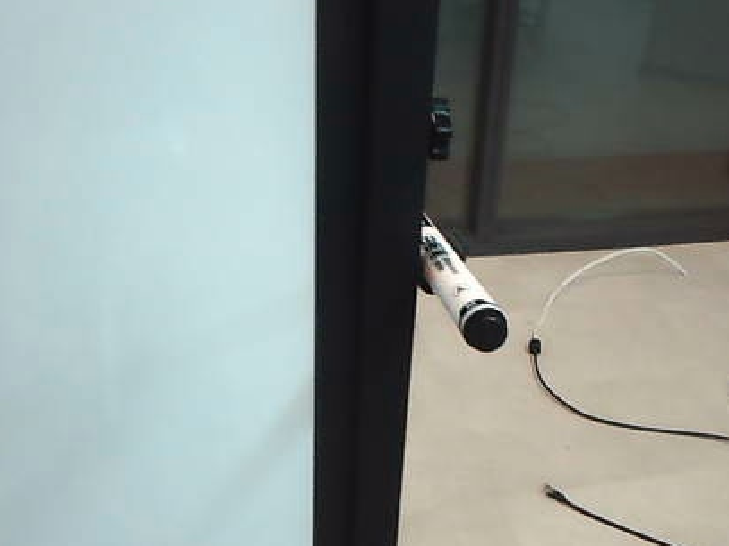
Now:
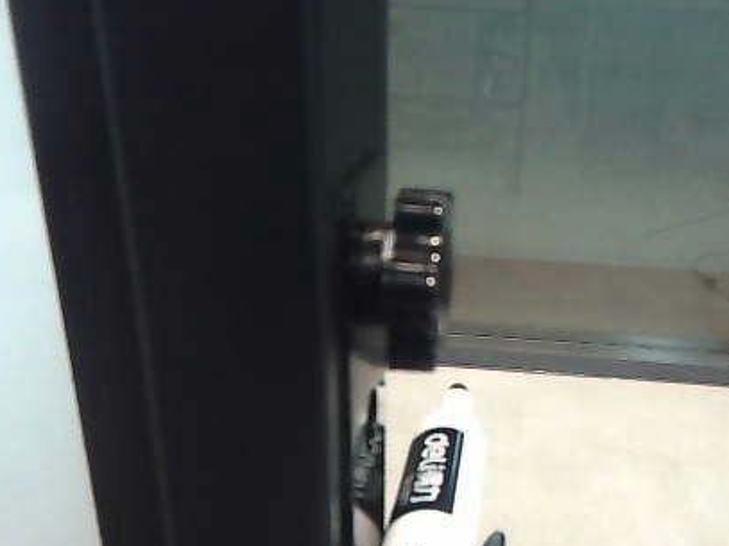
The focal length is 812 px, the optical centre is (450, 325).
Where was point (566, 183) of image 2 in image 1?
hidden
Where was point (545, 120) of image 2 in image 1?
hidden
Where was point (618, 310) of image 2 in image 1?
hidden
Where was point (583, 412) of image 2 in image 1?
hidden
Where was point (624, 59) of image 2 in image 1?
out of view
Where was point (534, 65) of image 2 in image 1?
out of view
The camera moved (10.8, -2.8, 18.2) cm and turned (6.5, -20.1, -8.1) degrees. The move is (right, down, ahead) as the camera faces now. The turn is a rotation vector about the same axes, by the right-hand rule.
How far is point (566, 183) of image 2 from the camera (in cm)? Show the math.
In image 1: hidden, so can't triangulate
Depth ≈ 170.5 cm
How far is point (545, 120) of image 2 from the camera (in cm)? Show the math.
In image 1: hidden, so can't triangulate
Depth ≈ 164.9 cm
